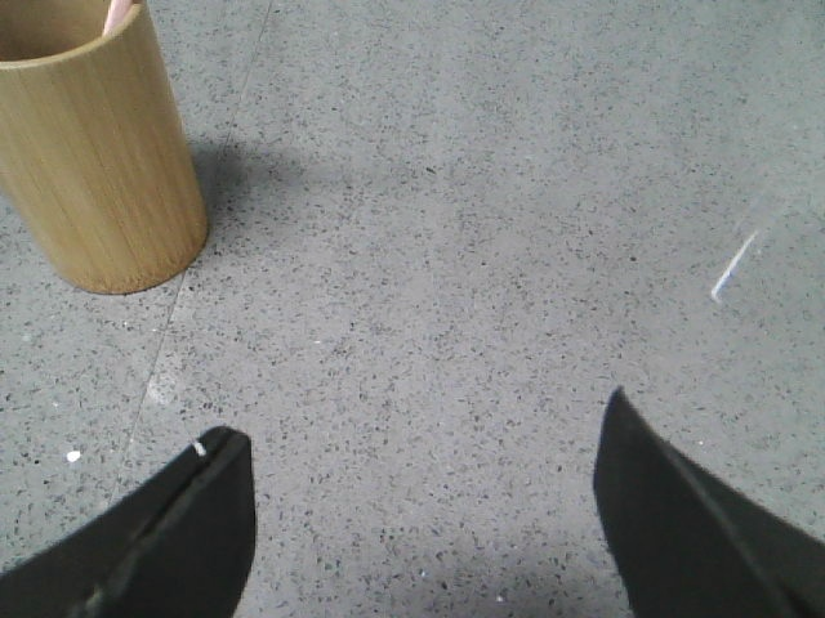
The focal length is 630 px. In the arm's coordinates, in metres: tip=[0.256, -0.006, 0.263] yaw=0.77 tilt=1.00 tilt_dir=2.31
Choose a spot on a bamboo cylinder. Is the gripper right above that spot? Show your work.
Bamboo cylinder: at (96, 155)
Spot straight below the gripper: below the image
Gap right in the image ~ -0.122 m
Gap up in the image ~ 0.149 m
Image right, in the arm's axes = (cos(yaw), sin(yaw)) = (cos(0.77), sin(0.77)) = (0.718, 0.696)
Image up, in the arm's axes = (-sin(yaw), cos(yaw)) = (-0.696, 0.718)
Move = gap right * image right + gap up * image up = -0.122 * (0.718, 0.696) + 0.149 * (-0.696, 0.718) = (-0.191, 0.022) m
Goal = tip + move = (0.256, -0.006) + (-0.191, 0.022) = (0.065, 0.016) m
Length of the move = sqrt((-0.191)**2 + 0.022**2) = 0.192 m
Lined up (within 0.02 m)? 0.192 >= 0.02, so no
